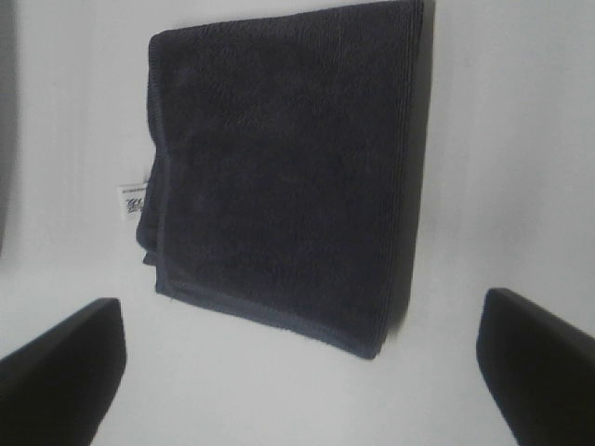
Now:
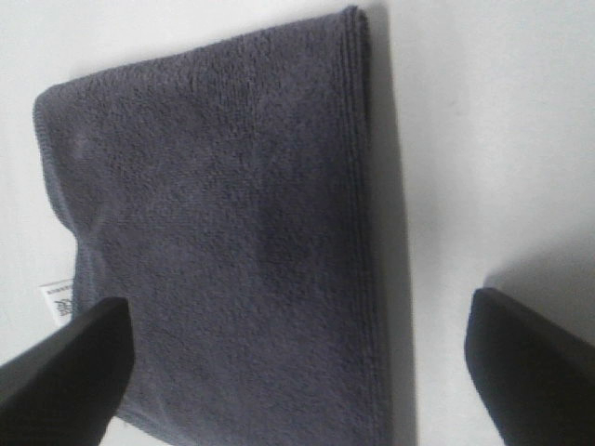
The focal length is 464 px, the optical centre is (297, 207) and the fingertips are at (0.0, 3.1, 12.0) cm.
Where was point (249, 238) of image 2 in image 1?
[321, 139]
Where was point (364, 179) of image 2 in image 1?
[411, 97]
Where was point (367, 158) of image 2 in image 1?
[414, 84]
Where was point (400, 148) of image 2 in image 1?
[431, 83]
